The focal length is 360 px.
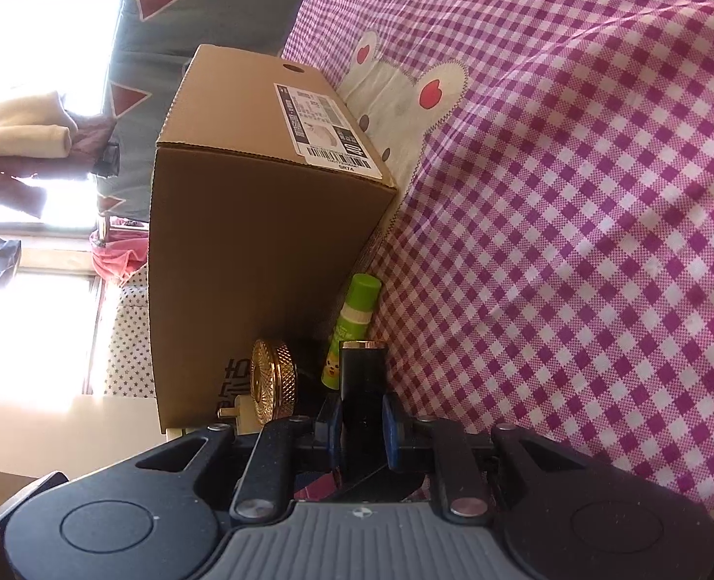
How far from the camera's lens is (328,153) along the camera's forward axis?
0.163 meters

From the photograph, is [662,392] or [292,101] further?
[292,101]

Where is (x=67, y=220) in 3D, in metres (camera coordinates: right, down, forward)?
(-1.780, -0.461, 1.697)

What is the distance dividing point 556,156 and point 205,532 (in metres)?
0.127

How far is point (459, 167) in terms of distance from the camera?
0.131 meters

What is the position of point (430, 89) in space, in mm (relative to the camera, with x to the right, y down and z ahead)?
(34, -95, 151)

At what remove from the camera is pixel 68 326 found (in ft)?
5.171

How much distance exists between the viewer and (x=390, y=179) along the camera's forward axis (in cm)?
17.3

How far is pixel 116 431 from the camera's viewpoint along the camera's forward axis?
32.89 inches

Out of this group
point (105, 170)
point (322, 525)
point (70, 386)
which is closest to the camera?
point (322, 525)

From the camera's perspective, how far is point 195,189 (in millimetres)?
136

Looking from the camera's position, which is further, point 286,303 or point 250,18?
point 250,18

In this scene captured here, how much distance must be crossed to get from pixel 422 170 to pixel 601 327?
0.332ft

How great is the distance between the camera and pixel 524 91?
0.323 ft

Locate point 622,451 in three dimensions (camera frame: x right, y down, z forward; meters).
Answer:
(0.068, 0.040, 0.069)

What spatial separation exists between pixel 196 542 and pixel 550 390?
0.317 ft

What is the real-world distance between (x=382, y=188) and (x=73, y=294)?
7.515 feet

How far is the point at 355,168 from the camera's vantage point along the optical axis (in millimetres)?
163

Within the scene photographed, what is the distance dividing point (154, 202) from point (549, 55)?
0.517 feet

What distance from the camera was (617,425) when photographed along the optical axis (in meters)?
0.072

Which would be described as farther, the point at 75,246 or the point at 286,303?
the point at 75,246

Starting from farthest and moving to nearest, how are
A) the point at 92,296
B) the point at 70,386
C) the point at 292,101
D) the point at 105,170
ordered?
the point at 92,296 → the point at 70,386 → the point at 105,170 → the point at 292,101

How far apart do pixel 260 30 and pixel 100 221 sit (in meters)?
1.244
